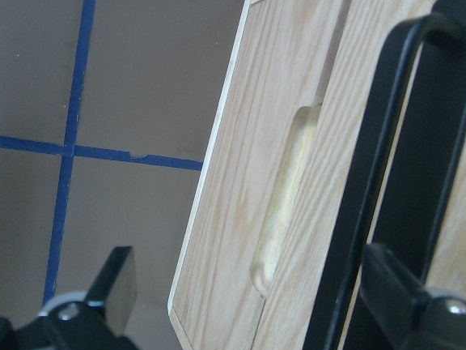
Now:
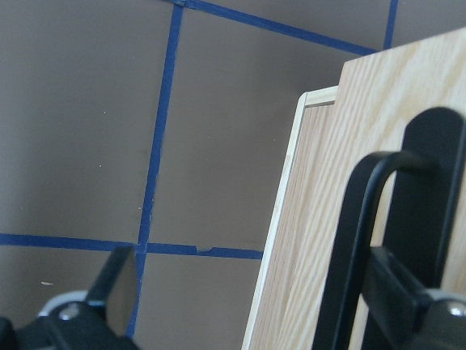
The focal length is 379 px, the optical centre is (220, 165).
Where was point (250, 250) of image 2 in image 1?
[188, 160]
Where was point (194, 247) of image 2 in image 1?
[128, 153]
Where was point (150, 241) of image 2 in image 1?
[77, 143]
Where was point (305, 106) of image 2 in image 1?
[250, 5]
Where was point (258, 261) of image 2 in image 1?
[196, 172]
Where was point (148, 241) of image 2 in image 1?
[75, 143]
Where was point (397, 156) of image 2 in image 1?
moved
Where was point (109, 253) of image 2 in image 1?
[31, 153]
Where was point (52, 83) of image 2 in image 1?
out of view
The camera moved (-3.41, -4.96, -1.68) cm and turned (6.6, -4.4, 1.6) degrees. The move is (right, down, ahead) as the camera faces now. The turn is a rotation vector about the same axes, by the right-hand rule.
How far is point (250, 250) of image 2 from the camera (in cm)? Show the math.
Match in image 1: (188, 160)
Lens distortion: small
With the camera's turn undone = (188, 160) rotated by (-6.6, 4.4, -1.6) degrees = (218, 204)
Shift in y = 204 − 250 = -46 px
Pixels from centre = 204 − 165 = 39 px
Depth = (focal length × move down − pixels from centre × move ahead) / shift = (379 × (-4.96) − 39 × (-1.68)) / (-46) = (-1879.84 − (-65.52)) / (-46) = -1814.32 / (-46) = 39.4 cm
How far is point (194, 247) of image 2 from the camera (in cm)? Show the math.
Match in image 1: (128, 153)
Lens distortion: small
With the camera's turn undone = (128, 153) rotated by (-6.6, 4.4, -1.6) degrees = (158, 199)
Shift in y = 199 − 247 = -48 px
Pixels from centre = 199 − 165 = 34 px
Depth = (focal length × move down − pixels from centre × move ahead) / shift = (379 × (-4.96) − 34 × (-1.68)) / (-48) = (-1879.84 − (-57.12)) / (-48) = -1822.72 / (-48) = 38.0 cm
